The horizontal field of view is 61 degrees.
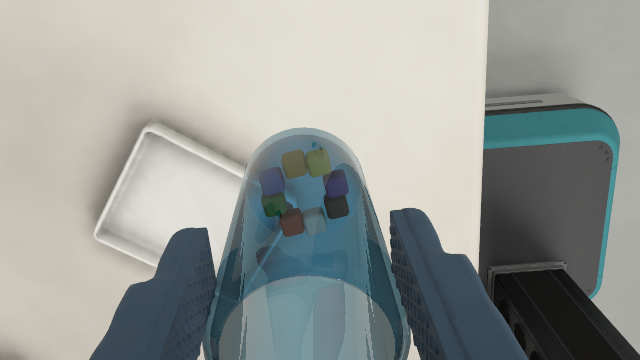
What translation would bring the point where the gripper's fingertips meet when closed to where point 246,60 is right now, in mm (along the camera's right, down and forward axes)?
(-61, -129, 330)

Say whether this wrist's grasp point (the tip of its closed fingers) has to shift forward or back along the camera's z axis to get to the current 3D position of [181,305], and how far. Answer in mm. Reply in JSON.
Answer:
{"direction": "back", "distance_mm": 39}

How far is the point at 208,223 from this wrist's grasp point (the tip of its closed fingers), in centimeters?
39.8

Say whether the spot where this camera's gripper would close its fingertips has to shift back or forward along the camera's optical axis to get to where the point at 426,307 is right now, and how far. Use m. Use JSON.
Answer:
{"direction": "back", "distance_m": 0.050}

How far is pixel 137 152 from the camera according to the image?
0.506 meters

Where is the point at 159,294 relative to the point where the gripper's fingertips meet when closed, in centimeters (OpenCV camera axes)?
(-3.1, 0.6, -3.9)

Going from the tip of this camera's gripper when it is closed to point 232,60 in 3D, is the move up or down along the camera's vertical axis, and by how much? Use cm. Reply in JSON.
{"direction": "up", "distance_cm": 12.9}

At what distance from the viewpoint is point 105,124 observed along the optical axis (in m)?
0.509

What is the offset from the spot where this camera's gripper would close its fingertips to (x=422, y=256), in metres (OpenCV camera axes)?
(0.030, -0.002, -0.032)

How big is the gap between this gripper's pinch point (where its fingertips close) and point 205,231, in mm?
29

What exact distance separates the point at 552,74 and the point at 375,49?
3.404 ft

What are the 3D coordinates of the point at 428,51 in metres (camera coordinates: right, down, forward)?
(0.099, -0.118, 0.496)

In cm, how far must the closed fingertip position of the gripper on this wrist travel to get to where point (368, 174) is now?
37.9

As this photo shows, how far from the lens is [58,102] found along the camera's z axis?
1.641ft

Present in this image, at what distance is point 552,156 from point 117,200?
93.9 cm

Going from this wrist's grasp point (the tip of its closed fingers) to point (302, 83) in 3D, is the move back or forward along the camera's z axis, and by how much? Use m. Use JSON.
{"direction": "forward", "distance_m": 0.340}

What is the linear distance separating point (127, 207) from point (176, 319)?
0.446 m

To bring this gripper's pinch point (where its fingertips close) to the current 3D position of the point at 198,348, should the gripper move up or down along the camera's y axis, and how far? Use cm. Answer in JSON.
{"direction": "down", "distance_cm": 2.1}

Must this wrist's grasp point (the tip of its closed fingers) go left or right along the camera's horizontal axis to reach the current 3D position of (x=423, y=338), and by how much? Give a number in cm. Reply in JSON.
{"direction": "right", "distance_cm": 2.8}

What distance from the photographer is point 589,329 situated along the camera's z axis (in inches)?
40.61
